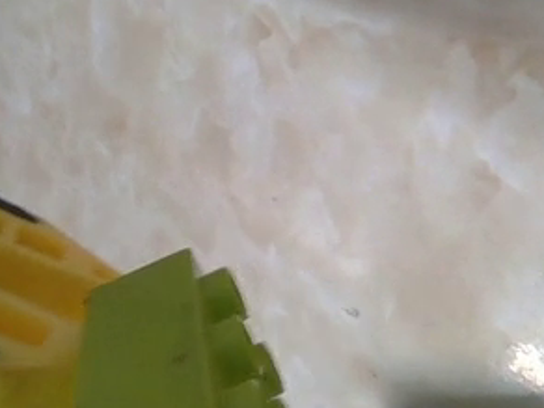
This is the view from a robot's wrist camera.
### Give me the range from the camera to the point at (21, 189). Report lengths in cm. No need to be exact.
Somewhere near 45 cm.

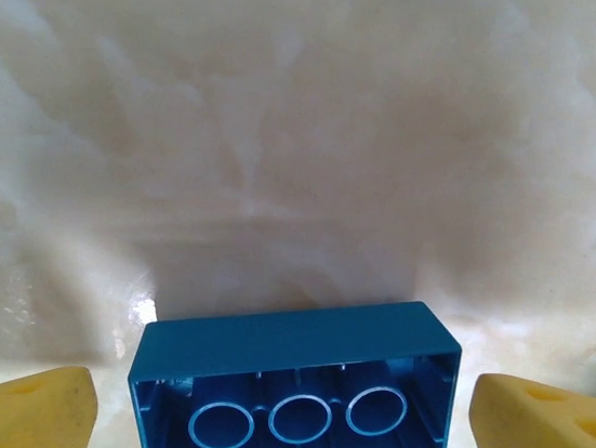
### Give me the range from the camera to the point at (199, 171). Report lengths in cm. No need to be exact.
Somewhere near 9 cm.

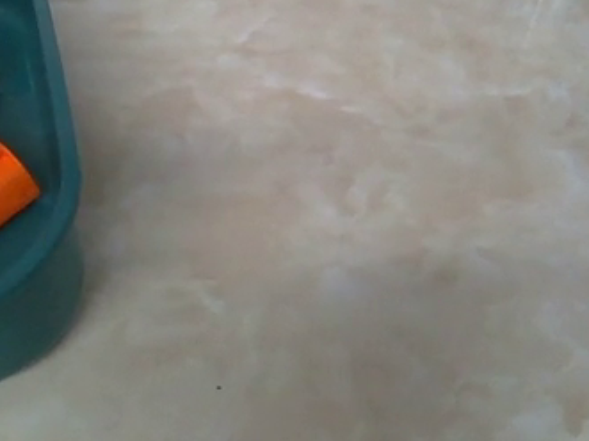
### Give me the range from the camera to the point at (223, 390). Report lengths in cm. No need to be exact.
Somewhere near 25 cm.

